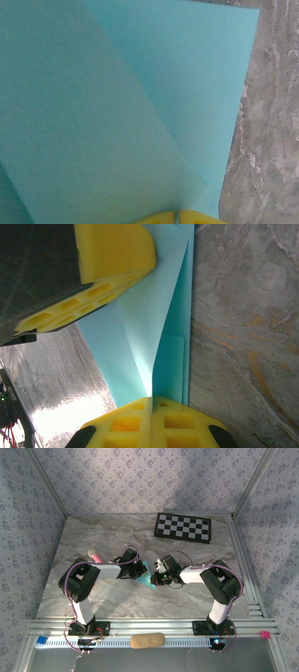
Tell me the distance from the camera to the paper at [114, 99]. ~6.6 centimetres.
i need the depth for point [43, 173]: ~6.3 centimetres.
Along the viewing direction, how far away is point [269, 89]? ~10.8 centimetres.
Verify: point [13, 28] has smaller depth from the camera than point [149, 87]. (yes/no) Yes.
